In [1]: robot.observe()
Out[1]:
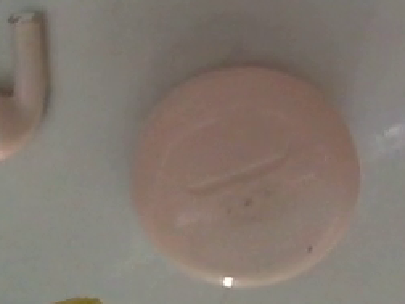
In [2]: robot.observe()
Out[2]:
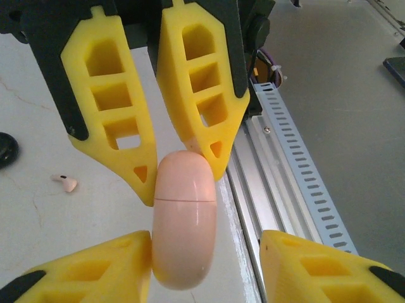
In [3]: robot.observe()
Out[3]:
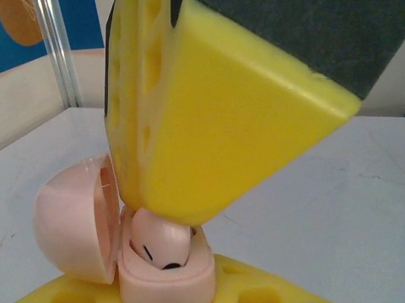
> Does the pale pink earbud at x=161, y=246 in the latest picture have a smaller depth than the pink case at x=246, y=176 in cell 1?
yes
